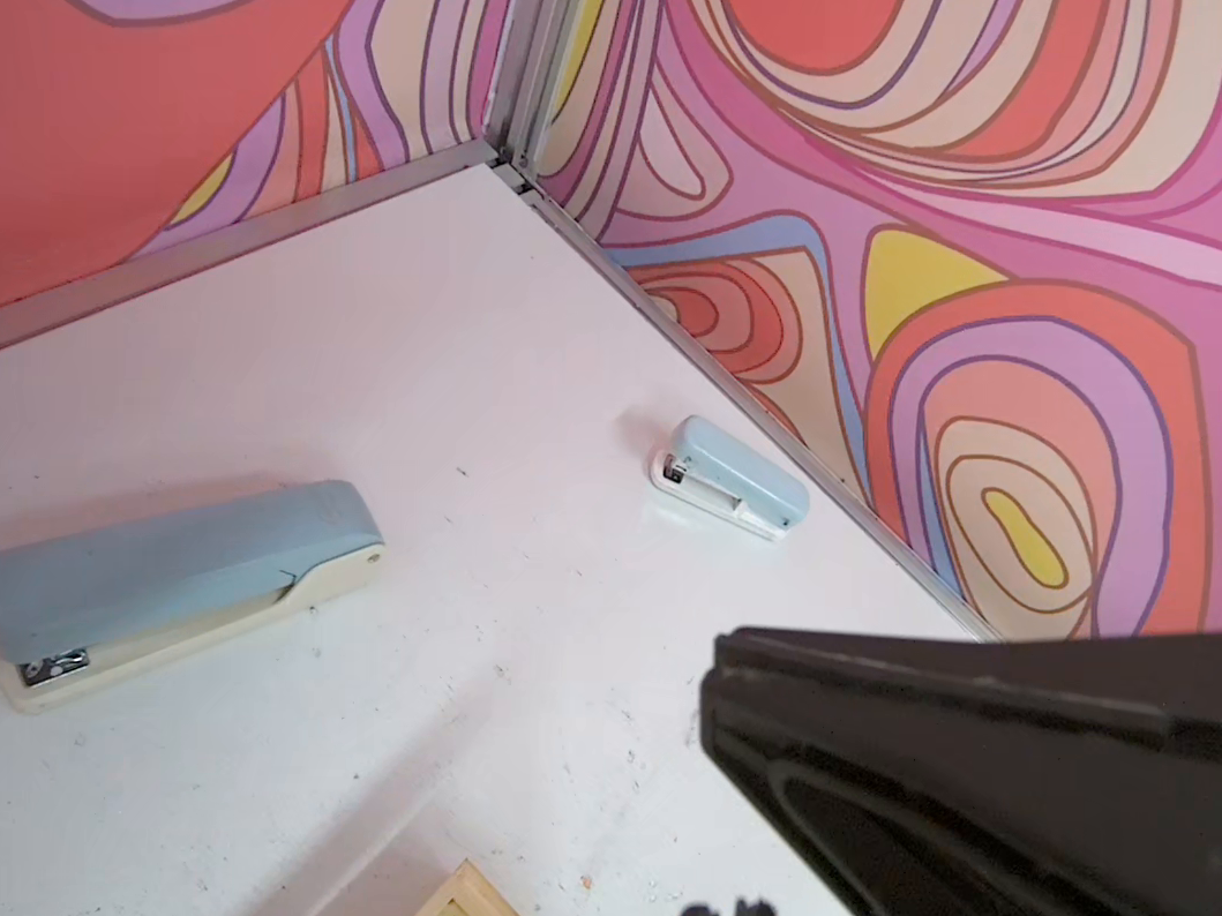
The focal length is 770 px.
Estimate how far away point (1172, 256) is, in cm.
45.2
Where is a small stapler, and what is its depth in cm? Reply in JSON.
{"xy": [103, 602], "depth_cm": 29.6}
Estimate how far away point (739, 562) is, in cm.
52.2
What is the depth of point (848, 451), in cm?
65.2
